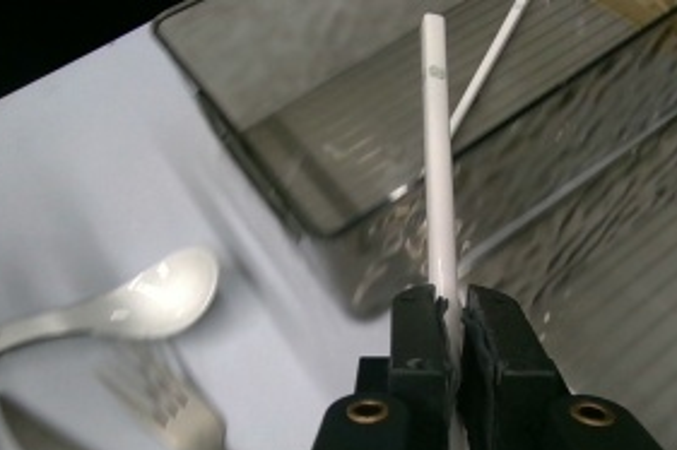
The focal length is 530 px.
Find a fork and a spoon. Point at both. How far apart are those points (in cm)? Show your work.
Fork: at (148, 379), depth ≈ 24.2 cm
Spoon: at (162, 302), depth ≈ 24.6 cm
Difference in the image plane ≈ 3.6 cm
Depth difference = 24.6 - 24.2 = 0.4 cm
Total distance = sqrt(difference in the image plane^2 + depth difference^2) = sqrt(3.6^2 + 0.4^2) = 3.6 cm
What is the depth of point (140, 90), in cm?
33.9
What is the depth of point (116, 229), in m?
0.286
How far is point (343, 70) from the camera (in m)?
0.319
